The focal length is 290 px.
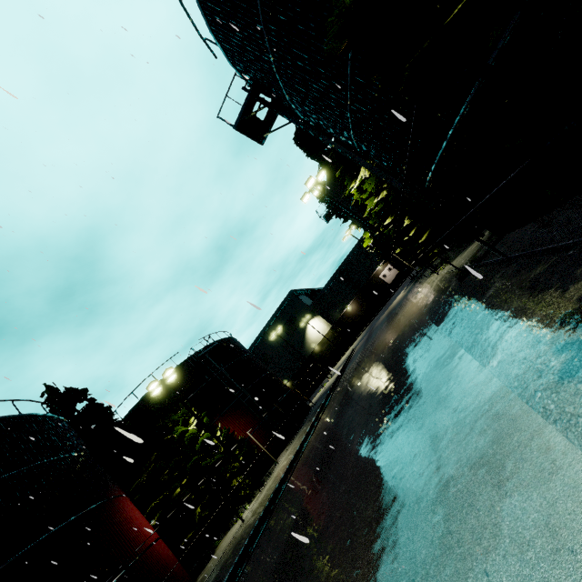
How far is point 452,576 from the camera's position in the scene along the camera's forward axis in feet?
8.43

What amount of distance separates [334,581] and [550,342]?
439 cm

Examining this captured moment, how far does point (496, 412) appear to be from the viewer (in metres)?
3.64

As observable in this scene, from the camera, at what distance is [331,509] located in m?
6.18

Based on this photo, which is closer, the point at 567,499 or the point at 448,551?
the point at 567,499

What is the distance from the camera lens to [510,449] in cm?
301

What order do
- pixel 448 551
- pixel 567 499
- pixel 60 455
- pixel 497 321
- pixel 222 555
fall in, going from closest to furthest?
pixel 567 499
pixel 448 551
pixel 497 321
pixel 222 555
pixel 60 455

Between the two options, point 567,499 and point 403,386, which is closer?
point 567,499

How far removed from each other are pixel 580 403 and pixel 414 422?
3.41 meters

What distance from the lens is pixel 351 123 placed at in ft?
31.4

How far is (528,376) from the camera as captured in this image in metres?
3.46

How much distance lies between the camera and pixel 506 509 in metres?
2.57

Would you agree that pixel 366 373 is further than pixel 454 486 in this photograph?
Yes

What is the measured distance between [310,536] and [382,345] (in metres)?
12.9

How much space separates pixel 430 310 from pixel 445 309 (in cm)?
243

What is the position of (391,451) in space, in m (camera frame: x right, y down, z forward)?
(1.93, 3.08, 5.58)

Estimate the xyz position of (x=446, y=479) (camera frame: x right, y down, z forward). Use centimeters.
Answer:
(191, 231, 356)

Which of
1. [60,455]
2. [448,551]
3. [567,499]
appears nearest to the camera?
[567,499]

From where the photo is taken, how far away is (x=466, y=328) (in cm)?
651

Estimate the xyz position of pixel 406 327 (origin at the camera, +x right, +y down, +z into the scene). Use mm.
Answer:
(5741, 1838, 14523)

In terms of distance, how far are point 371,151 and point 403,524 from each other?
10.8 meters

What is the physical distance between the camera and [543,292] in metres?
4.46

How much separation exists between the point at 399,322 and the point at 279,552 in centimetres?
1386
